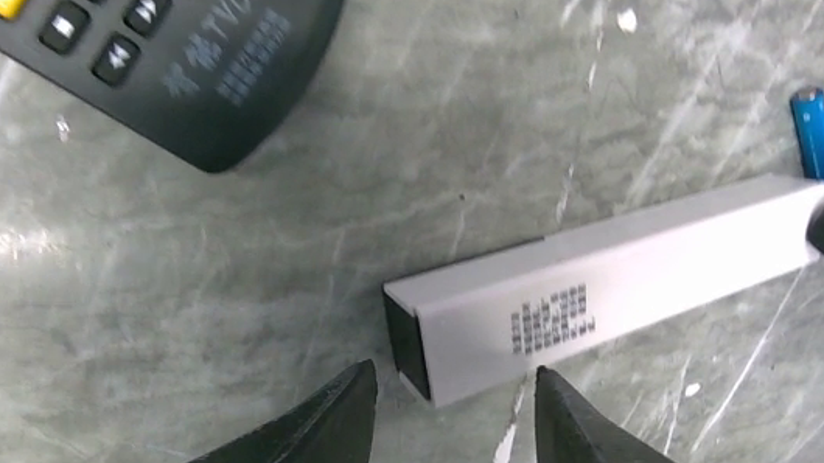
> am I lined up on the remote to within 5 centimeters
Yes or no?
no
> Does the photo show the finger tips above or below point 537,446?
above
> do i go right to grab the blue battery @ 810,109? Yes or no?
yes
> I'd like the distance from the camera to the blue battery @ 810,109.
21.1 centimeters
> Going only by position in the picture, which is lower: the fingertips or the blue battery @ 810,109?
the fingertips
